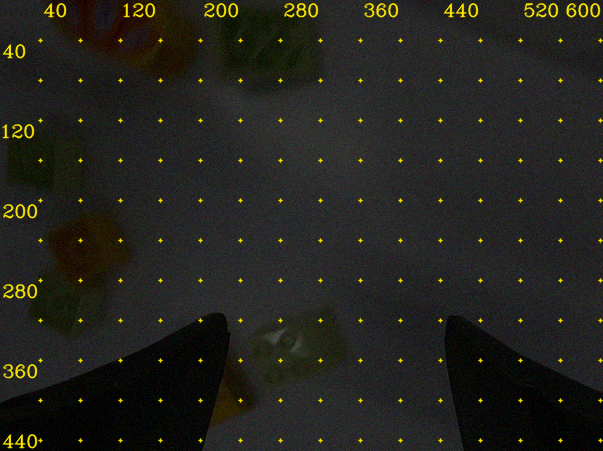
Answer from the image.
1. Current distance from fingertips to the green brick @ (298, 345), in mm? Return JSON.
{"estimate_mm": 109}
